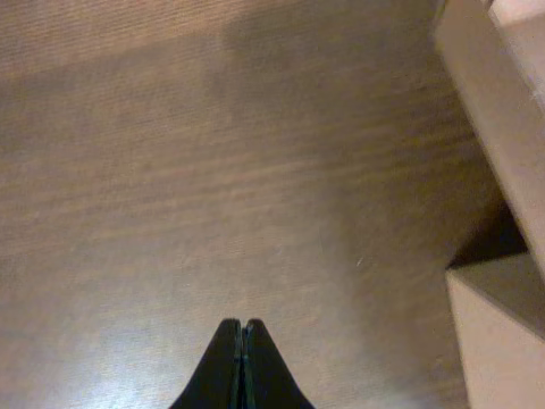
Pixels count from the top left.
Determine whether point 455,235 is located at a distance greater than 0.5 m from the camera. nope
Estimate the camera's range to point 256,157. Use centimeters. 21 cm
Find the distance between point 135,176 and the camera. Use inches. 8 in
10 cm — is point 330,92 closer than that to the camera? nope
